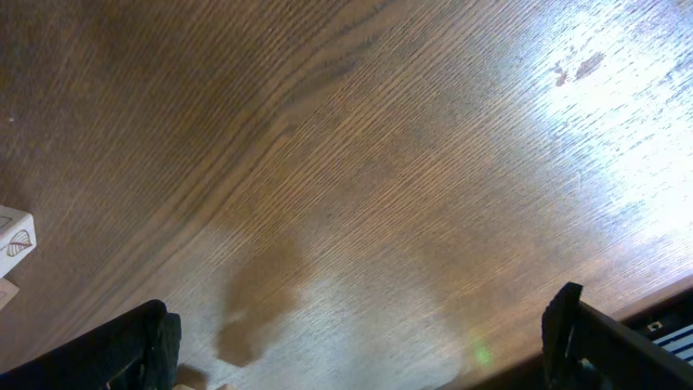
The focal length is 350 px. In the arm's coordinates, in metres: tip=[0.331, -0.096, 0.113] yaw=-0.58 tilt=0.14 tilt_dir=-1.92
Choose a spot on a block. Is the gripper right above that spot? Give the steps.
Block: pixel (17, 233)
Going straight down, the gripper lands at: (338, 139)
Gap right in the image ≈ -0.197 m
Gap up in the image ≈ -0.056 m
Image right, in the arm's axes = (cos(yaw), sin(yaw)) = (cos(-0.58), sin(-0.58)) = (0.836, -0.548)
Image up, in the arm's axes = (-sin(yaw), cos(yaw)) = (0.548, 0.836)
Move = gap right * image right + gap up * image up = -0.197 * (0.836, -0.548) + (-0.056) * (0.548, 0.836) = (-0.195, 0.061) m
New position = tip + move = (0.331, -0.096) + (-0.195, 0.061) = (0.136, -0.035) m
Distance to move = sqrt((-0.195)^2 + 0.061^2) = 0.204 m
Lined up (within 0.02 m)? 0.204 >= 0.02, so no
